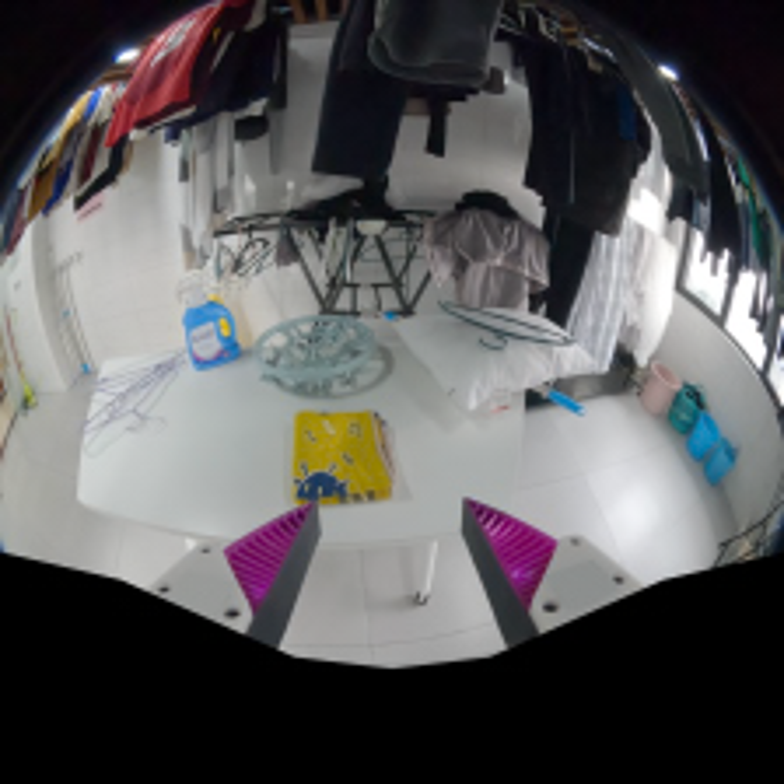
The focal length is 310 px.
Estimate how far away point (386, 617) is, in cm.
92.4
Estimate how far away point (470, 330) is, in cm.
70.4
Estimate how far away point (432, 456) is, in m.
0.58
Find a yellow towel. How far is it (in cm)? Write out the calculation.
Location: (337, 460)
Edges: (295, 458), (386, 458)
Apparent size = 386 − 295 = 91 px
Real size ≈ 16.5 cm
Depth = focal length × real size / apparent size = 310 × 16.5 / 91 = 56.2 cm
